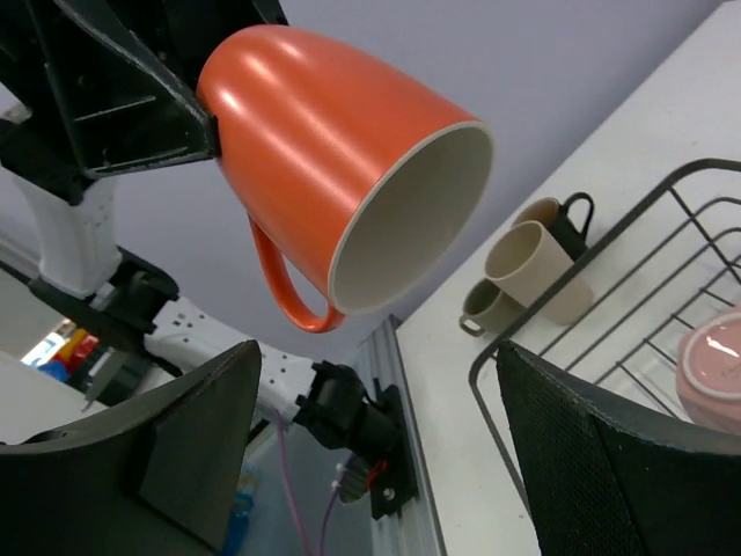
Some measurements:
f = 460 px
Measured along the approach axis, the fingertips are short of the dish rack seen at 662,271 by 8.3 inches.
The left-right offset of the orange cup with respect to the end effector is 0.2 inches left.
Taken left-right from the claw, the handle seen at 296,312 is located 1.4 inches left.
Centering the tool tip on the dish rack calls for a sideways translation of 10.9 inches right.
